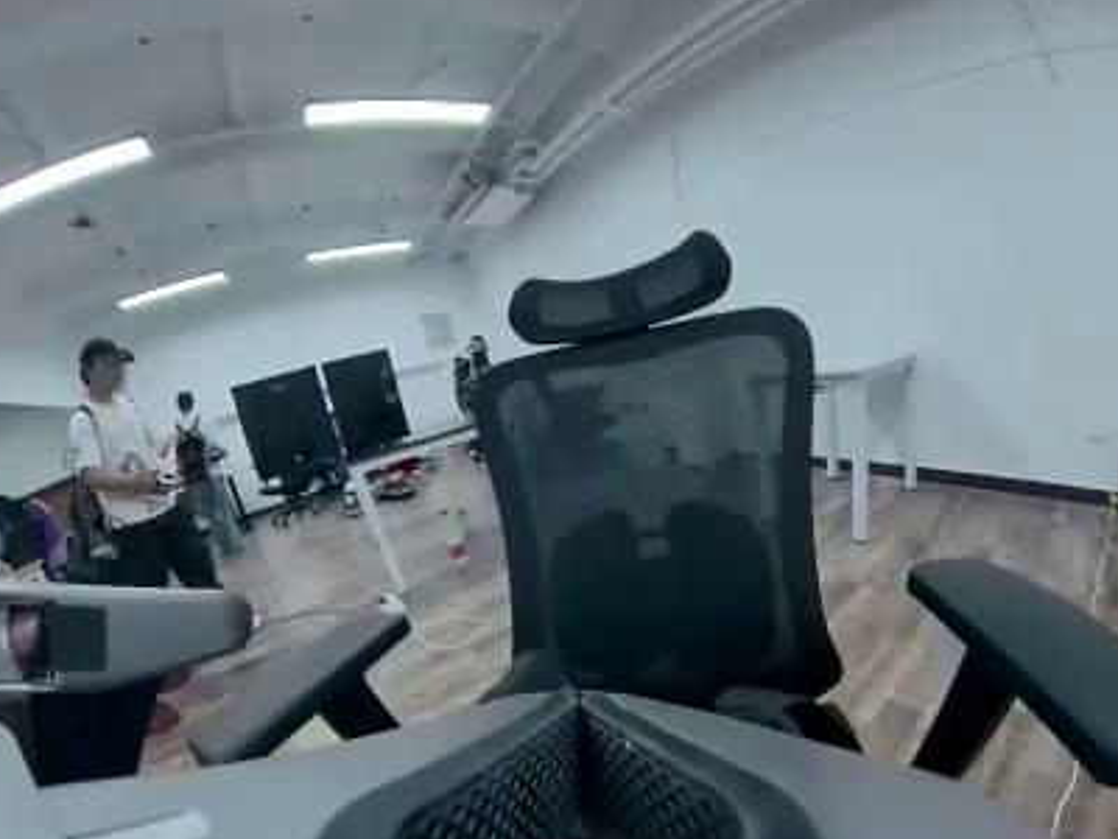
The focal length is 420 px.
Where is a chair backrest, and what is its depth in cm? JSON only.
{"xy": [647, 451], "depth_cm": 61.3}
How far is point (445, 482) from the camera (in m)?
4.690
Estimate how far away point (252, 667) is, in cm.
162.1
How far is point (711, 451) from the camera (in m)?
0.585
